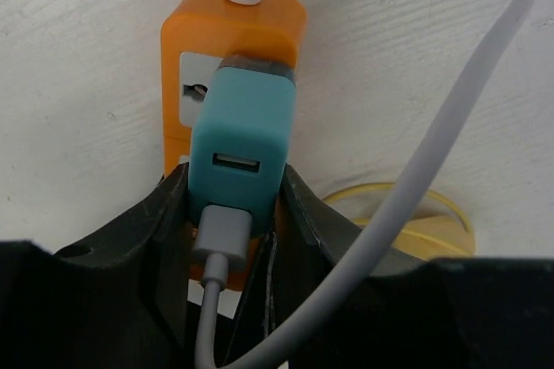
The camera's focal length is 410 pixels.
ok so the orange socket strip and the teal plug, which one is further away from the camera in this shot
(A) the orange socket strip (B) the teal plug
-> (A)
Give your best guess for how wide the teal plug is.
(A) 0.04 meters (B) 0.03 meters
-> (B)
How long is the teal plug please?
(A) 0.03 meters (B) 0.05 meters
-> (B)
